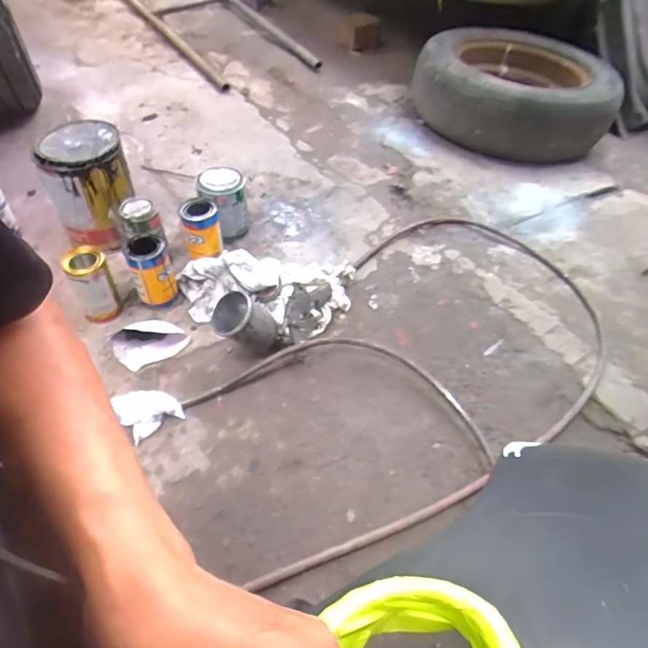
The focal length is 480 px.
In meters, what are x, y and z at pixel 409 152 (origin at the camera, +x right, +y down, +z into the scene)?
(0.233, -0.470, 1.313)

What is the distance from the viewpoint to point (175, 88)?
155.8 cm

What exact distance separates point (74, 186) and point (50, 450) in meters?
0.79

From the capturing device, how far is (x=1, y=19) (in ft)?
3.59

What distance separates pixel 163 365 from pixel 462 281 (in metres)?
0.62

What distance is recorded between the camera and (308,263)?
1.01m

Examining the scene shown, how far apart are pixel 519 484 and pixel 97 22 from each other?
2247mm

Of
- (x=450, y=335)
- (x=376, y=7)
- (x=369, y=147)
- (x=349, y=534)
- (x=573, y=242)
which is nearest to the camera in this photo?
(x=349, y=534)

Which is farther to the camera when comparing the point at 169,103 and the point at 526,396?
the point at 169,103

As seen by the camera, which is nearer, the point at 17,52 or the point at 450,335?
the point at 450,335

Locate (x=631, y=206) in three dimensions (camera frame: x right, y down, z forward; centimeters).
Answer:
(77.8, -29.8, 121.4)

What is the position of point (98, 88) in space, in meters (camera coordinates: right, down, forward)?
(-0.732, -0.766, 1.561)

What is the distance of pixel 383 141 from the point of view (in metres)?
1.41

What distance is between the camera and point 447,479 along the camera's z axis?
75.3 centimetres

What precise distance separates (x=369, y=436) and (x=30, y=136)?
1178mm

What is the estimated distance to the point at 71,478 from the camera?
0.25m

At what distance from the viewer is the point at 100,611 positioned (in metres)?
0.22

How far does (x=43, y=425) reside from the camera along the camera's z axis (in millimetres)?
266

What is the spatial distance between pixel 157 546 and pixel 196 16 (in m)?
2.14

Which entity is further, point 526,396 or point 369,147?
point 369,147

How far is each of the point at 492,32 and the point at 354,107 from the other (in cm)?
51.3

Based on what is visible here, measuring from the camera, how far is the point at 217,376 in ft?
2.77

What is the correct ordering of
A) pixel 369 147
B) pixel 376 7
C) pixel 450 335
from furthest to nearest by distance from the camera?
pixel 376 7
pixel 369 147
pixel 450 335
